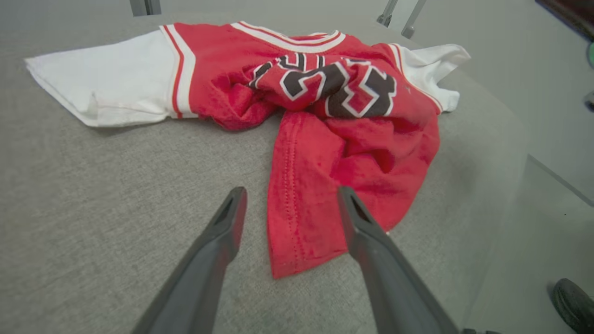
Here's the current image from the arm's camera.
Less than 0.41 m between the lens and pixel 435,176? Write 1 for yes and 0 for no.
1

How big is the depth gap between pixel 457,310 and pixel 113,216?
0.033 m

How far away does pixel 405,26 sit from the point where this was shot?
0.958 m

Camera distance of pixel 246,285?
0.125 m

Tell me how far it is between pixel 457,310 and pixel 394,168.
0.109 m

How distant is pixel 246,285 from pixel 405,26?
1.208 m

